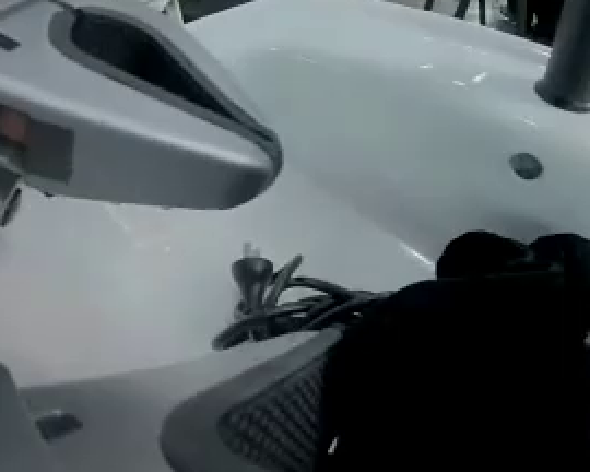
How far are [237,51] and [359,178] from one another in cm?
15.4

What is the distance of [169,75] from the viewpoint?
0.13 metres

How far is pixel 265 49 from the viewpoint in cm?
26.8

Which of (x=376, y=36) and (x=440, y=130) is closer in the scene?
(x=440, y=130)

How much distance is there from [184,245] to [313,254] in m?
0.12

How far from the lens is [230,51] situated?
0.914 ft

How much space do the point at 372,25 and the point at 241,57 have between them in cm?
11.7

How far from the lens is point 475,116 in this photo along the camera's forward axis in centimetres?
16.6

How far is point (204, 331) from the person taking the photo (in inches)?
10.17

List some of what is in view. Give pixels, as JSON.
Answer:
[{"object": "thin black cord", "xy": [289, 304]}]

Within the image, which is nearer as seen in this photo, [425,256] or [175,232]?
[425,256]

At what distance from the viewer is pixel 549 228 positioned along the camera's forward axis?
15.8cm

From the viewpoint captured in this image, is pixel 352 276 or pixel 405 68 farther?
pixel 352 276

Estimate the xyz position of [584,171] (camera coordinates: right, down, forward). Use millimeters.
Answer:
(152, -31, 128)

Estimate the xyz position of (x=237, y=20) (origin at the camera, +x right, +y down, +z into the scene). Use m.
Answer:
(-0.076, -0.212, 0.319)

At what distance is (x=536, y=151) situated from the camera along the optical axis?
14.4 centimetres

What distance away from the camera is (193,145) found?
0.342ft

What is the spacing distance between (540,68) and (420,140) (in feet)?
0.35
